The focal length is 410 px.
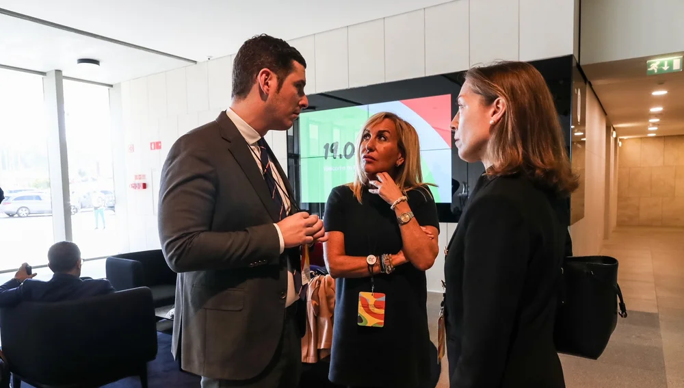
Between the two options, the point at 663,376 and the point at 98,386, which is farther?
the point at 663,376

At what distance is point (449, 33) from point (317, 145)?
83.5 inches

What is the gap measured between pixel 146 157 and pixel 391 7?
5.07m

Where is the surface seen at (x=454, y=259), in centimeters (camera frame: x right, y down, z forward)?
(27, 16, 98)

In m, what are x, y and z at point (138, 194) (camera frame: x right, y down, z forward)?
(-3.66, 0.01, 7.34)

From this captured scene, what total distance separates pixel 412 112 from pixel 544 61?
1428 mm

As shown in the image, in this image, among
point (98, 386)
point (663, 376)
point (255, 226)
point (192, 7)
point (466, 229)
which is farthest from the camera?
point (192, 7)

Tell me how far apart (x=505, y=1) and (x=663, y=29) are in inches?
60.1

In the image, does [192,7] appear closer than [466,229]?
No

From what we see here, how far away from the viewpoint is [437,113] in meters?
4.57

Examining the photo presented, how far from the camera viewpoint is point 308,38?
5.48 meters

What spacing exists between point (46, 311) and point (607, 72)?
569 cm

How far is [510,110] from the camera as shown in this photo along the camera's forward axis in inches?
38.7

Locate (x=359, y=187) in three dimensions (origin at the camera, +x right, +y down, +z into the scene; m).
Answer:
(0.07, -0.03, 1.74)

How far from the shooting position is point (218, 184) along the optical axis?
3.76 feet

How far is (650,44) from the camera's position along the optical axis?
4082 mm

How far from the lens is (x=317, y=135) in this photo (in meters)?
5.49

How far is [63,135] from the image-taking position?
6.73m

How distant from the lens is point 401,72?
4.78 m

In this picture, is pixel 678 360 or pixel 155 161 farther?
pixel 155 161

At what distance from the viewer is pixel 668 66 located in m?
4.27

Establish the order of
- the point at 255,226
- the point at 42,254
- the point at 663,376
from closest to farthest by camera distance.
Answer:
the point at 255,226 < the point at 663,376 < the point at 42,254

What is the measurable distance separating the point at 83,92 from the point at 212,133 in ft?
25.6
